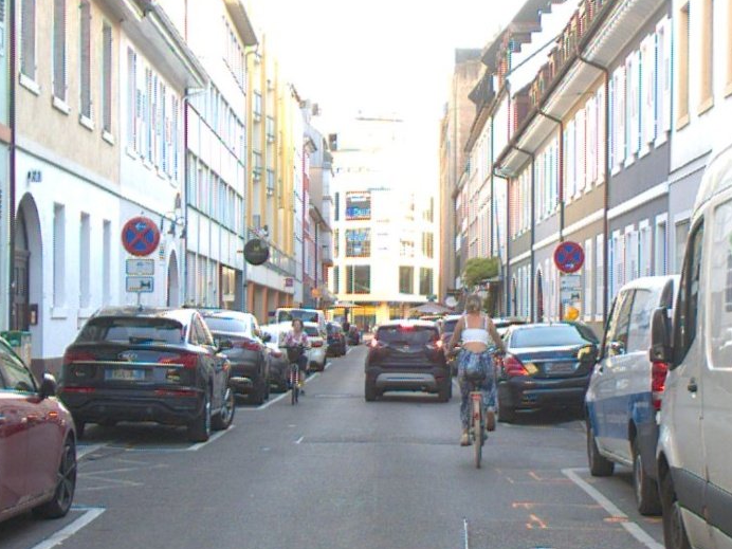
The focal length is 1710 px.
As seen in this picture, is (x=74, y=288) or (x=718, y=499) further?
(x=74, y=288)

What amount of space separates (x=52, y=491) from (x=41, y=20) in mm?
17847

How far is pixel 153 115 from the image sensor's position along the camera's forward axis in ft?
142

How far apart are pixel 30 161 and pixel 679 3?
1328cm

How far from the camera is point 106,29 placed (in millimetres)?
36286

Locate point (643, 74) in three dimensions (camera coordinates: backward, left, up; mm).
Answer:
(-38202, -6218, 4260)

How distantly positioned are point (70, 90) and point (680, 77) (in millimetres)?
11744

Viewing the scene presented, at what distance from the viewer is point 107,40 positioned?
36.9 m

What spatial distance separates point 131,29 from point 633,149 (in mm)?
11959

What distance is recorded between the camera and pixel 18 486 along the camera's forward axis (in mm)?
11442

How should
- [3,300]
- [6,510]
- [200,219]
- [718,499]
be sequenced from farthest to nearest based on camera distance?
1. [200,219]
2. [3,300]
3. [6,510]
4. [718,499]

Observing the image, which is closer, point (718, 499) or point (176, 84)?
point (718, 499)

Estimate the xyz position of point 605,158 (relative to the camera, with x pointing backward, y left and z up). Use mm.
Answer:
(-44418, -6252, 2902)

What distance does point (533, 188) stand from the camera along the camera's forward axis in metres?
64.6

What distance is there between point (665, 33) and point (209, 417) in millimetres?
16674

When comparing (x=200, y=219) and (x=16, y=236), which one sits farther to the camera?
(x=200, y=219)

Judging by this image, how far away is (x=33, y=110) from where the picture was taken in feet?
93.6

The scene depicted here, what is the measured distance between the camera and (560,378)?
26.0 meters

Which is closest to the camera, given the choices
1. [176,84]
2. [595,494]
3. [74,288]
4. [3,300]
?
[595,494]

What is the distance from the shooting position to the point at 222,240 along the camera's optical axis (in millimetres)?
60779

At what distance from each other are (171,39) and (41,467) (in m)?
30.4

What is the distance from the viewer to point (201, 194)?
5471cm

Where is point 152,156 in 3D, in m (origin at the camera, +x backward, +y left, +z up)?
(-43.01, 5.32, 2.82)
